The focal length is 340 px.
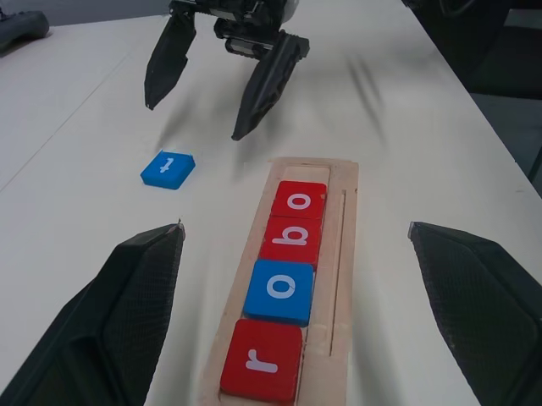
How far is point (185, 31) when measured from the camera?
253 mm

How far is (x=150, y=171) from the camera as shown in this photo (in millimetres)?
240

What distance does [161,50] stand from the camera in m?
0.245

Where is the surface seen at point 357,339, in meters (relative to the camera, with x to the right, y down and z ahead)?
(0.038, 0.059, 0.146)

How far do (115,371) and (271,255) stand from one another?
10.0 cm

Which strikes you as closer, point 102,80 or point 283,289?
point 283,289

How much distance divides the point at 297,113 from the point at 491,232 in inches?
6.84

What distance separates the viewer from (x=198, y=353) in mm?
148

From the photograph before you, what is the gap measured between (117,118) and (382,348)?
0.987 ft

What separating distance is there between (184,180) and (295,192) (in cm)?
9.2

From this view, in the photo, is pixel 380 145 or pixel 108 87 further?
pixel 108 87

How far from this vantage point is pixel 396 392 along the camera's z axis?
12.9cm

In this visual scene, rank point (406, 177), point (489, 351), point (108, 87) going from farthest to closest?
point (108, 87) > point (406, 177) > point (489, 351)

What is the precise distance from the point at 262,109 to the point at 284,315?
0.453 feet

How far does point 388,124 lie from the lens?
0.265 m

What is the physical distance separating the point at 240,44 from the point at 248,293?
0.626 ft

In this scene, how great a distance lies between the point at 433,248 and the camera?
0.089 metres

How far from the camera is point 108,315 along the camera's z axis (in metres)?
0.061

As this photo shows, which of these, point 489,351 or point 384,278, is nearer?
point 489,351

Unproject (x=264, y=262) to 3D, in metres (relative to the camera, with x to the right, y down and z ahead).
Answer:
(-0.003, 0.026, 0.154)

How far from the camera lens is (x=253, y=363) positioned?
0.122 m

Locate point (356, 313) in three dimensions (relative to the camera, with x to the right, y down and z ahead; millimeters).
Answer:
(40, 50, 154)

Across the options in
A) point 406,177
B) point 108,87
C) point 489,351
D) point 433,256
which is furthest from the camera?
point 108,87
